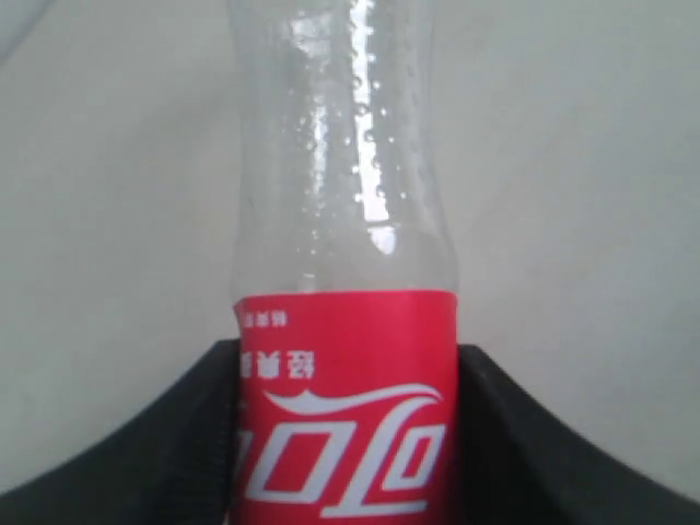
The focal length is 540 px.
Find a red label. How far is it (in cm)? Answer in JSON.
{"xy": [348, 372], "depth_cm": 9.1}
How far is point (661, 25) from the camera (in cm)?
17.1
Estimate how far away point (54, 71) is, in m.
0.246
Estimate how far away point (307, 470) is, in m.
0.089
